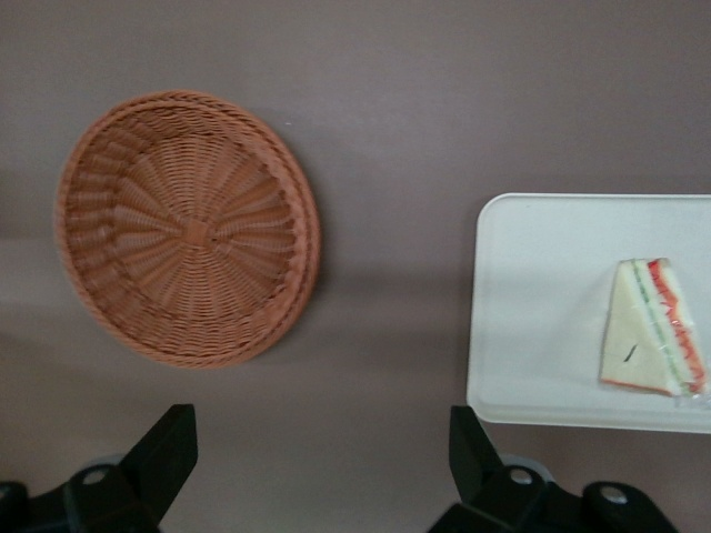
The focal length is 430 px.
### At which pixel can you see the sandwich, and how far away, in m?
(x=652, y=329), 0.47 metres

### Point to the tray, then give the depth in m.
(x=533, y=322), 0.48 metres

### how far away is pixel (x=374, y=480) from the camera in this shot
Answer in a sentence.
The depth of pixel (x=374, y=480) is 0.54 metres.

### Pixel (x=399, y=43) is how far from the basket at (x=189, y=229)? Answer in a sentence.
The distance from the basket at (x=189, y=229) to pixel (x=399, y=43) is 0.30 metres.

